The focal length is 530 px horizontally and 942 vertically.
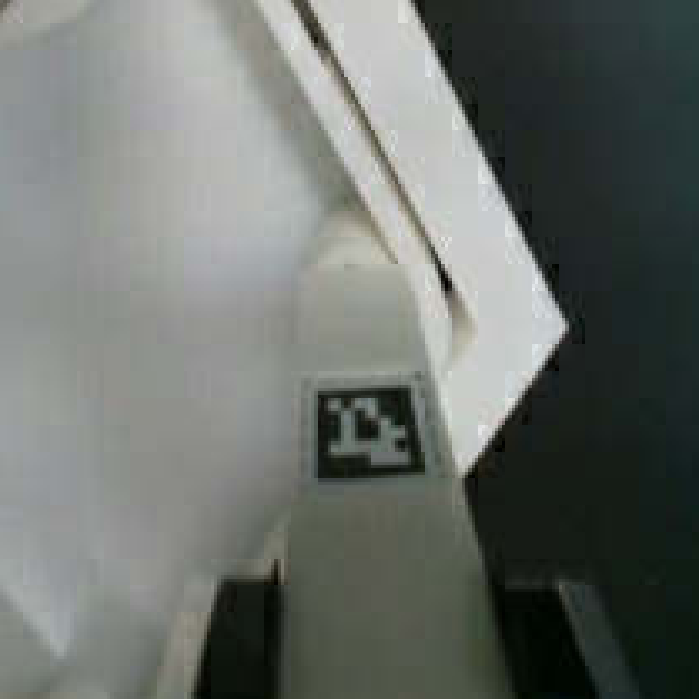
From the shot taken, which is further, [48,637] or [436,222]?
[48,637]

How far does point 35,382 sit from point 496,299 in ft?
0.531

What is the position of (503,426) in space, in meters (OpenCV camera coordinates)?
(0.059, 0.017, 0.202)

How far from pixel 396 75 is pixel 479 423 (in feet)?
0.222

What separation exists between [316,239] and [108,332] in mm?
77

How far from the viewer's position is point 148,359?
0.626ft

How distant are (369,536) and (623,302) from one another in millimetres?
150

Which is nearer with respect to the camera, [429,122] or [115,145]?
[429,122]

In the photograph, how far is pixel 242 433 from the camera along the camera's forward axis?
198 mm

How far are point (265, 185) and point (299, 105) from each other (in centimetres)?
1.9

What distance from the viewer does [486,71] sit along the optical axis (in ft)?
0.567

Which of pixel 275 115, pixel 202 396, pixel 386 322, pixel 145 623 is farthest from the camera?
pixel 145 623

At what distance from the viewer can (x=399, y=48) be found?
0.471 feet

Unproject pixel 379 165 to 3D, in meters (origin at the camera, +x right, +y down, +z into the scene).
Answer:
(0.009, -0.030, 0.151)

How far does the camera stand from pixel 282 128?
172mm

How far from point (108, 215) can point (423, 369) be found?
126 millimetres

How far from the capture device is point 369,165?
0.150 m

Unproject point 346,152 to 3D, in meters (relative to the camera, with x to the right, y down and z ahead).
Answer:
(-0.001, -0.031, 0.149)

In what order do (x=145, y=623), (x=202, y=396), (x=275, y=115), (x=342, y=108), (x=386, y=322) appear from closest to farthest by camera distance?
(x=386, y=322), (x=342, y=108), (x=275, y=115), (x=202, y=396), (x=145, y=623)

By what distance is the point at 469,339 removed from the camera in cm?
16.4

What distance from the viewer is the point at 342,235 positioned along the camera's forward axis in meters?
0.164

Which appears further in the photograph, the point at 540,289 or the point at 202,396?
the point at 202,396

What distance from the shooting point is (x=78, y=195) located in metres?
0.176
